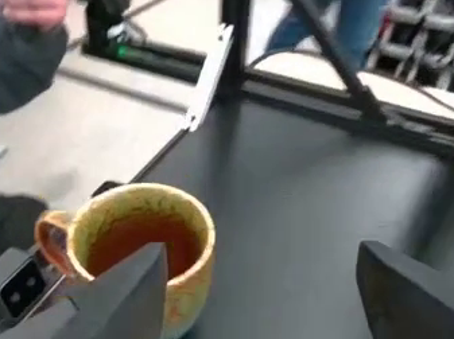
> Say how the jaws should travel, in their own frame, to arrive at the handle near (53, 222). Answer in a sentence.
Shift 134 millimeters to the left, 84 millimeters down and 198 millimeters forward.
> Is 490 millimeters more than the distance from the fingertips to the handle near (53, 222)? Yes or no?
yes
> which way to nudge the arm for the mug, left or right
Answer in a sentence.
Measured against the claw, the mug lies left.
